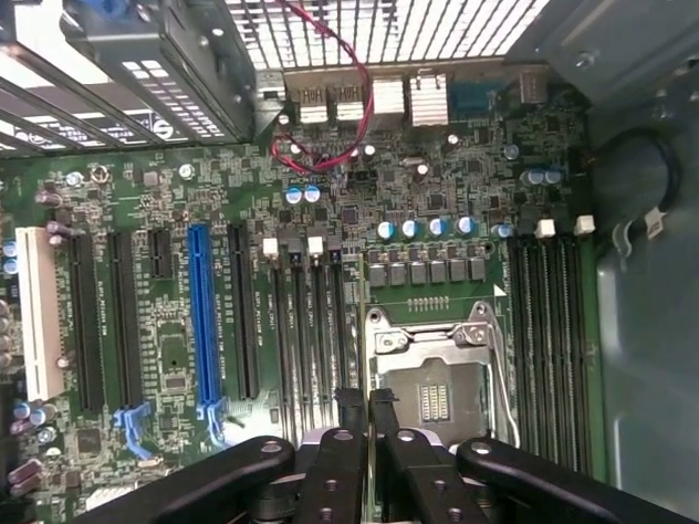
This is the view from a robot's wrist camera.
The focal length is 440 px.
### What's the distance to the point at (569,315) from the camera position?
~0.231 meters

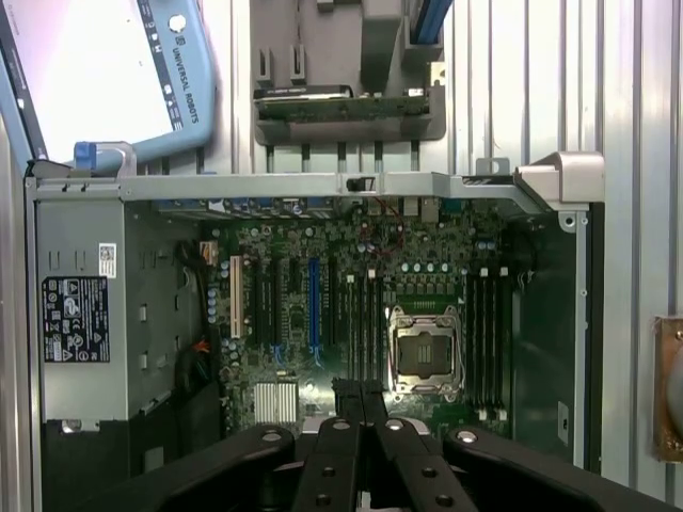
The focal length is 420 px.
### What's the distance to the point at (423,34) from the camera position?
~0.402 meters

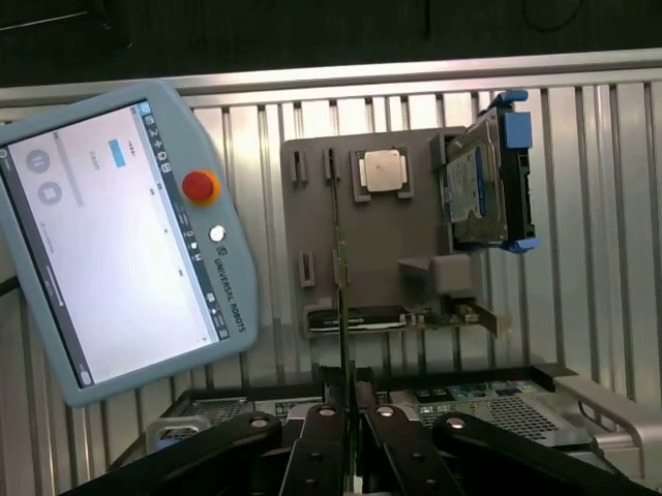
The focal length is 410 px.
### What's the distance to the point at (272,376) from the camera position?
~0.456 meters

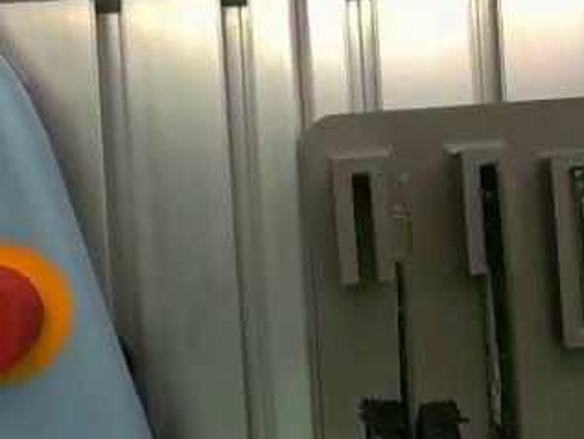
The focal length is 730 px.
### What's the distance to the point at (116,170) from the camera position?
~0.239 meters

